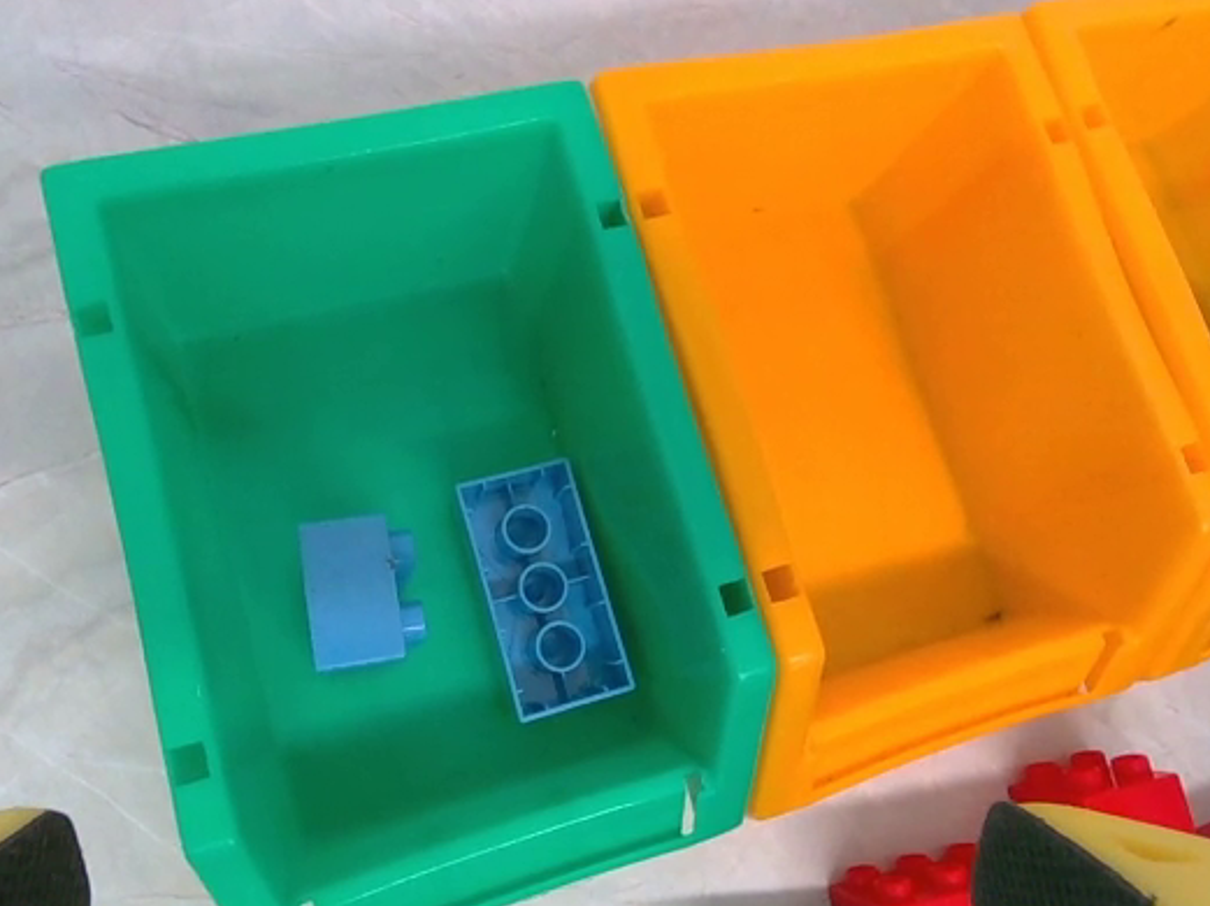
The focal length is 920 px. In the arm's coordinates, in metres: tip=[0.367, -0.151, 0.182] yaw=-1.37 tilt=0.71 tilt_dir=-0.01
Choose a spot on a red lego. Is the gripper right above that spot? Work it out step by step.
Red lego: pixel (1125, 788)
Where the gripper would land: (420, 780)
Offset right in the picture ≈ 0.190 m
Offset up in the picture ≈ -0.004 m
Picture right, in the arm's axes = (cos(yaw), sin(yaw)) = (cos(-1.37), sin(-1.37)) = (0.199, -0.980)
Picture up, in the arm's axes = (-sin(yaw), cos(yaw)) = (0.980, 0.199)
Move = offset right · picture right + offset up · picture up = 0.190 · (0.199, -0.980) + (-0.004) · (0.980, 0.199) = (0.034, -0.187) m
Goal = tip + move = (0.367, -0.151) + (0.034, -0.187) = (0.401, -0.338) m
Length of the move = √(0.034² + (-0.187)²) = 0.190 m
Lined up (within 0.02 m)? 0.190 ≥ 0.02, so no
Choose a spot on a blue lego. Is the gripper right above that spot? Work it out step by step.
Blue lego: pixel (526, 521)
Where the gripper would land: (420, 780)
Offset right in the picture ≈ 0.026 m
Offset up in the picture ≈ 0.068 m
Picture right, in the arm's axes = (cos(yaw), sin(yaw)) = (cos(-1.37), sin(-1.37)) = (0.199, -0.980)
Picture up, in the arm's axes = (-sin(yaw), cos(yaw)) = (0.980, 0.199)
Move = offset right · picture right + offset up · picture up = 0.026 · (0.199, -0.980) + 0.068 · (0.980, 0.199) = (0.072, -0.012) m
Goal = tip + move = (0.367, -0.151) + (0.072, -0.012) = (0.439, -0.163) m
Length of the move = √(0.072² + (-0.012)²) = 0.073 m
Lined up (within 0.02 m)? 0.073 ≥ 0.02, so no
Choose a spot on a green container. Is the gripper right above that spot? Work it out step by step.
Green container: pixel (372, 312)
Where the gripper would land: (420, 780)
Offset right in the picture ≈ -0.017 m
Offset up in the picture ≈ 0.132 m
Picture right, in the arm's axes = (cos(yaw), sin(yaw)) = (cos(-1.37), sin(-1.37)) = (0.199, -0.980)
Picture up, in the arm's axes = (-sin(yaw), cos(yaw)) = (0.980, 0.199)
Move = offset right · picture right + offset up · picture up = -0.017 · (0.199, -0.980) + 0.132 · (0.980, 0.199) = (0.126, 0.043) m
Goal = tip + move = (0.367, -0.151) + (0.126, 0.043) = (0.493, -0.108) m
Length of the move = √(0.126² + 0.043²) = 0.133 m
Lined up (within 0.02 m)? 0.133 ≥ 0.02, so no
